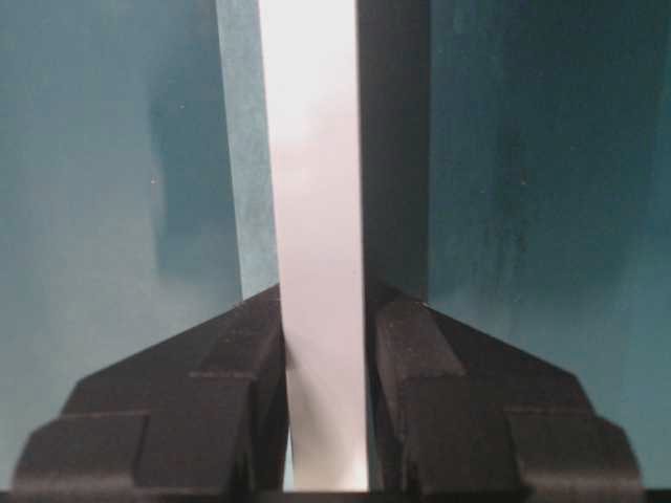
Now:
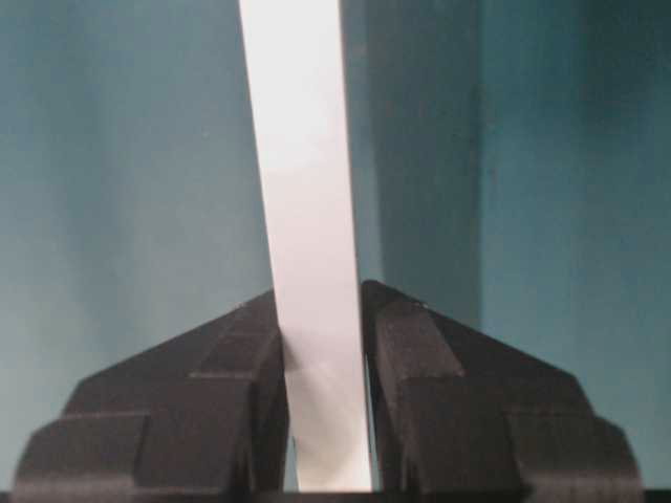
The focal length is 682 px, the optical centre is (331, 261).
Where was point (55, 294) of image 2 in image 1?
out of view
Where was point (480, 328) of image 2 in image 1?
hidden
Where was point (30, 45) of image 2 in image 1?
out of view
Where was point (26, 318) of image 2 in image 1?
out of view
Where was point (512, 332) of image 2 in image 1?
hidden
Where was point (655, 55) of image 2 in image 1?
out of view
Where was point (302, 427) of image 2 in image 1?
moved
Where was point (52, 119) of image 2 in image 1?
out of view
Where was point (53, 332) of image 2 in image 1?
out of view
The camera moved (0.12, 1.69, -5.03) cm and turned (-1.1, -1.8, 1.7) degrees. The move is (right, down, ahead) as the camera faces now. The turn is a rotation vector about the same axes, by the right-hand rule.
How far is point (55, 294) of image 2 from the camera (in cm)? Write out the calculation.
Same point in image 1: out of view, so can't triangulate
Depth by eye ≈ 23.9 cm
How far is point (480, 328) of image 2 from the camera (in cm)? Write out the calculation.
Same point in image 1: hidden, so can't triangulate
Depth by eye ≈ 23.6 cm
